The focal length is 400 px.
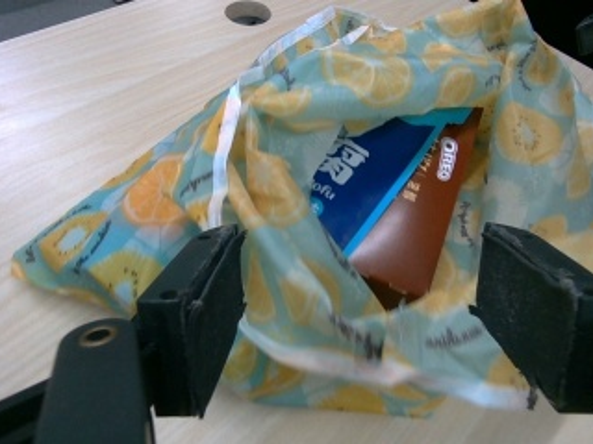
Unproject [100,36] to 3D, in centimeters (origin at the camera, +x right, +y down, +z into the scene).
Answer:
(-18.5, -17.7, 39.4)

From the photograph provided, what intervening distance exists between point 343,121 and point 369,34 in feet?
0.246

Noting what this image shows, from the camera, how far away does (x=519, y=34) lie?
272mm

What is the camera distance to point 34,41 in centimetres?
38.2

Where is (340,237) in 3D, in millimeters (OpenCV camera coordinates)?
(25, 9, 224)

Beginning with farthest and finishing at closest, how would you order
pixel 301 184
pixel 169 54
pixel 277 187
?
pixel 169 54, pixel 301 184, pixel 277 187

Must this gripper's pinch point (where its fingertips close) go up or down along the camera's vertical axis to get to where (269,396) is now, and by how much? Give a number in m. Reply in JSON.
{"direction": "down", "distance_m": 0.084}

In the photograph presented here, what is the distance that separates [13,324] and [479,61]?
334 millimetres

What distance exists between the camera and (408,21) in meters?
0.468

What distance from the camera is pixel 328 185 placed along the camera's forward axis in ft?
0.797

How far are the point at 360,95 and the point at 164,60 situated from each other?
9.03 inches

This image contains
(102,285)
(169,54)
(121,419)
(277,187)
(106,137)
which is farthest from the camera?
(169,54)

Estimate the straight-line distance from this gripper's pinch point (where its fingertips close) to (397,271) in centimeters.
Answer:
11.3

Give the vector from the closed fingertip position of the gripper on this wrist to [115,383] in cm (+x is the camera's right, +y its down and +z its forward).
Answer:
(-4.4, 1.5, -5.5)

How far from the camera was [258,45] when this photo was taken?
0.405 metres

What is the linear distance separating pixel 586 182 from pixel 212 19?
0.378m

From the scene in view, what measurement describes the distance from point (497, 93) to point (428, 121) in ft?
0.169

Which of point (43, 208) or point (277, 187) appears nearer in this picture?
point (277, 187)

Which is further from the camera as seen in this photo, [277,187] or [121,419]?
[277,187]

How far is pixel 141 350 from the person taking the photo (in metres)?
0.068

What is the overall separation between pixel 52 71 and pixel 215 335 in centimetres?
37.4

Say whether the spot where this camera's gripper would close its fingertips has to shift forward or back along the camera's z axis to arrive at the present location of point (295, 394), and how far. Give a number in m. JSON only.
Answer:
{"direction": "forward", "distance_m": 0.099}

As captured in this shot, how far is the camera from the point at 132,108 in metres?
0.342

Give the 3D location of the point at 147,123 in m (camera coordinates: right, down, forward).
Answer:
(-0.119, -0.080, 0.333)

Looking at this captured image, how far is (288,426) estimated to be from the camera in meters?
0.220

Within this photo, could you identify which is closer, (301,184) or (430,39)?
(301,184)

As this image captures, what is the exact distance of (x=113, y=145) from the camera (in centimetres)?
31.9
